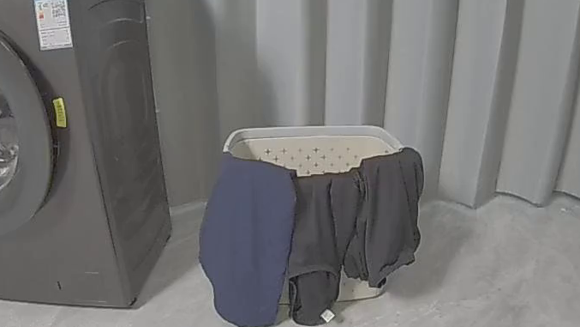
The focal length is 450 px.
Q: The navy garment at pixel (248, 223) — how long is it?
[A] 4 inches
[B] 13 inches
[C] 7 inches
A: B
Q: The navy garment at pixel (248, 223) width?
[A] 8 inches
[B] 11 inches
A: A
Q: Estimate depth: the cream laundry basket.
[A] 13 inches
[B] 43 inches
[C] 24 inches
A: B
